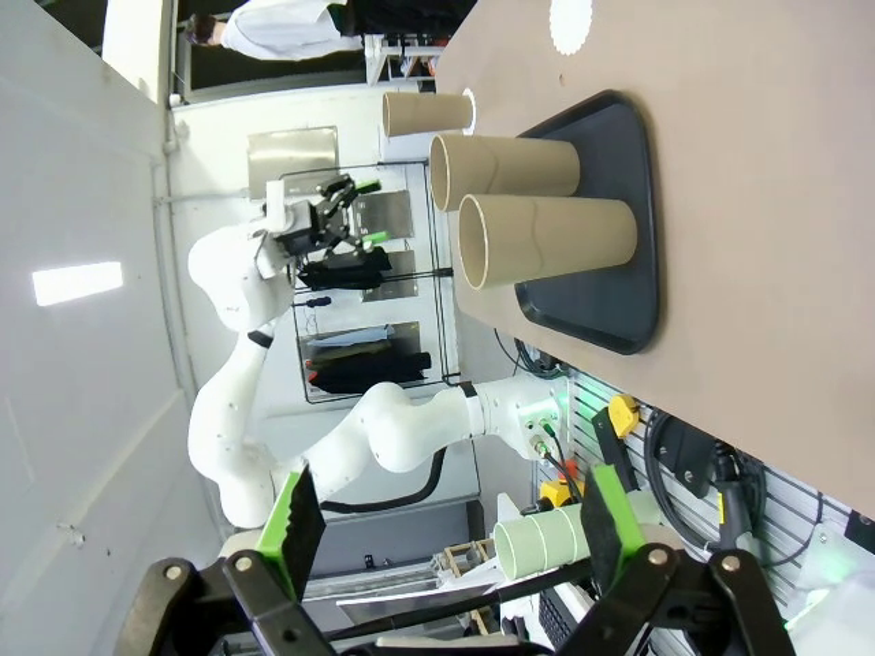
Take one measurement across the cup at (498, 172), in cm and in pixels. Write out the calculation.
Real size ≈ 17.0 cm
Edge pixels: (431, 172), (580, 172)
Size in the image = 580 - 431 = 149 px
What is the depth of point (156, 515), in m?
2.85
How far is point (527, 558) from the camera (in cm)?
63.5
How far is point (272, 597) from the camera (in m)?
0.09
